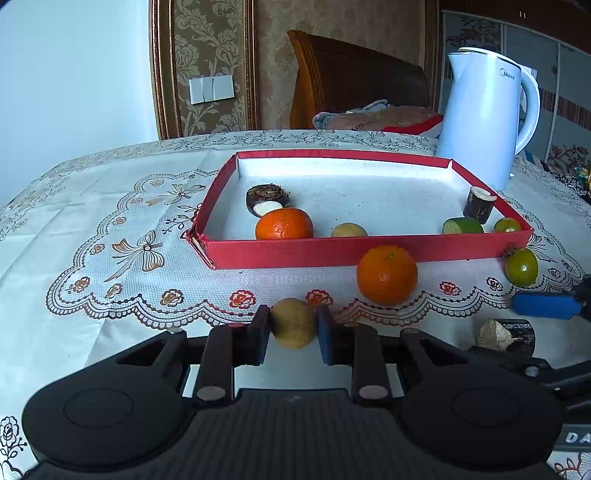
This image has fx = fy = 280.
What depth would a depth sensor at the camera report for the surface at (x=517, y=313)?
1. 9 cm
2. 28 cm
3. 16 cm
3
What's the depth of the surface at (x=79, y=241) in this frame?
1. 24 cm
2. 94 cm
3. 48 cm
1
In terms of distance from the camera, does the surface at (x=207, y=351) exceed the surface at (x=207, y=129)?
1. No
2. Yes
1
